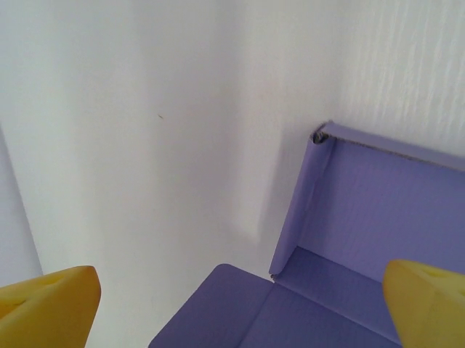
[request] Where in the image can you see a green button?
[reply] no green button visible
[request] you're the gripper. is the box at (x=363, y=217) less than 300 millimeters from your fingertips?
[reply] yes
